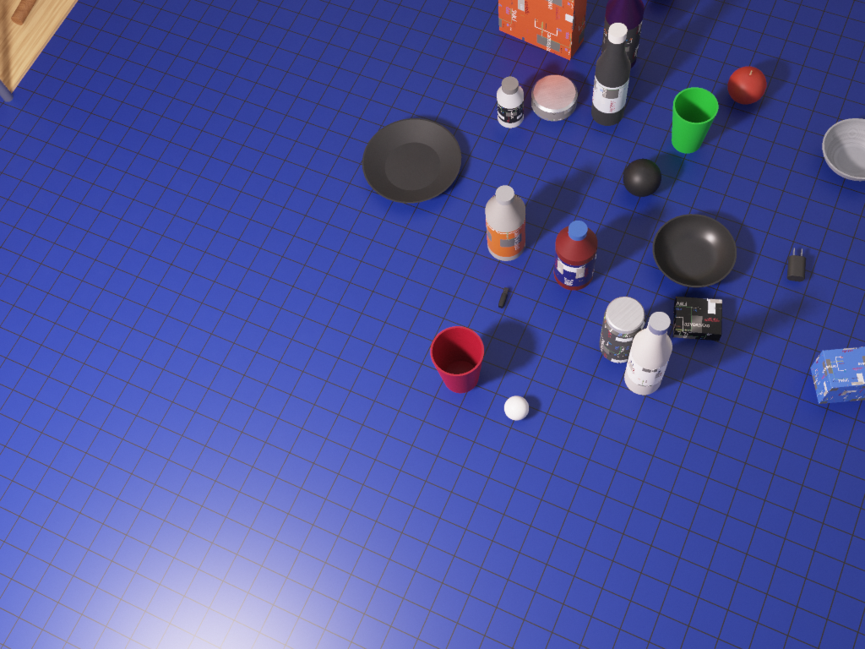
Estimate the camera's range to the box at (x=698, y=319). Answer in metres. That's 1.70 metres.
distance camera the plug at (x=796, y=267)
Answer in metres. Looks like 1.73 metres.
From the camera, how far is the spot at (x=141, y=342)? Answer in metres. Looks like 1.80 metres.
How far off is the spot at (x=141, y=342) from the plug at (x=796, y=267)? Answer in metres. Roughly 1.13 metres.
